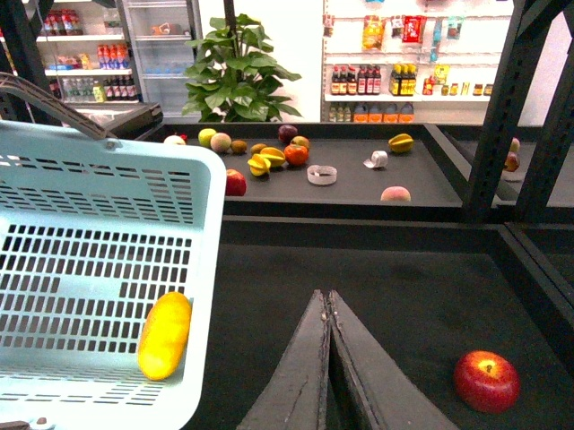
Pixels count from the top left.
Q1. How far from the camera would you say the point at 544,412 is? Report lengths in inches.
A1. 19.5

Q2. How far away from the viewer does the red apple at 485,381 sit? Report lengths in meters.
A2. 0.482

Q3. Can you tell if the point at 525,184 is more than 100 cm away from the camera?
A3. No.

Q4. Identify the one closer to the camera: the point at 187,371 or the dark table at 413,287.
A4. point at 187,371

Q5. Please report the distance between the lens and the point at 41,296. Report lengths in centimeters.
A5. 50.0

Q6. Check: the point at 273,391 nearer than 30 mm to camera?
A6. No.

